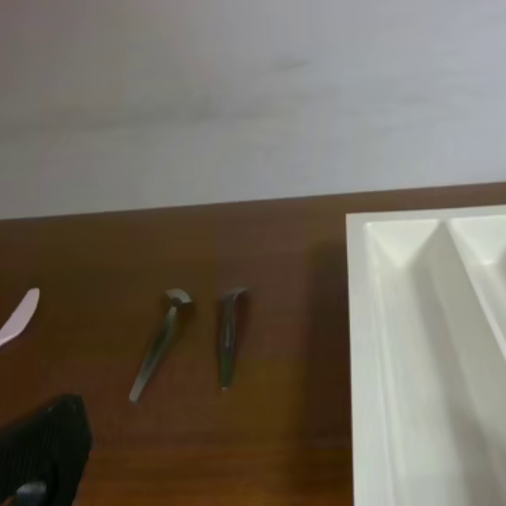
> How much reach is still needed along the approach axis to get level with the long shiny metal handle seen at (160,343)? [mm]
235 millimeters
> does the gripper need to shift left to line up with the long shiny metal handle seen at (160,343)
Yep
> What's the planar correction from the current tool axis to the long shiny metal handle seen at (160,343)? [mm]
122 millimeters left, then 160 millimeters down
